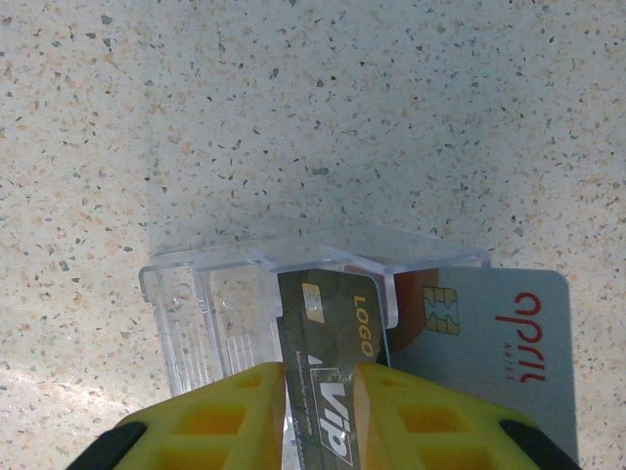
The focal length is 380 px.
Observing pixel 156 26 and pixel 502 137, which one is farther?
pixel 502 137

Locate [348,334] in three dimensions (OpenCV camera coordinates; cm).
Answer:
(0.9, 2.4, 9.7)

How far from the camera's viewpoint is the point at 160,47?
6.34 inches

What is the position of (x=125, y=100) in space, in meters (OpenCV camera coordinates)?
(-0.080, -0.059, 0.162)

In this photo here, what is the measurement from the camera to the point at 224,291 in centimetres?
17.5

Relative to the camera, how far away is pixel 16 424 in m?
0.172

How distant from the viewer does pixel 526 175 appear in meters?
0.184

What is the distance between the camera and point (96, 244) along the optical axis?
0.548 ft

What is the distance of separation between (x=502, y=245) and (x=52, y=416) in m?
0.226

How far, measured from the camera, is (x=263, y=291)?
177mm

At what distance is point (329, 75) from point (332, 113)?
0.64 inches

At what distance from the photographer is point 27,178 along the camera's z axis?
0.529ft

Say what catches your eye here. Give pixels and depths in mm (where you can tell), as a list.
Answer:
- dark credit card [328, 332]: 103 mm
- grey credit card [489, 332]: 80 mm
- clear plastic stand [196, 313]

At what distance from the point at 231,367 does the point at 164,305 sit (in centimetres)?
4.2

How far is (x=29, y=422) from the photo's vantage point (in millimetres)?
173

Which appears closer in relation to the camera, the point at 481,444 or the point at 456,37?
the point at 481,444

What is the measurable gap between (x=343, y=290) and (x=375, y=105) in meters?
0.109

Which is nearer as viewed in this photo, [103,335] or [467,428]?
[467,428]
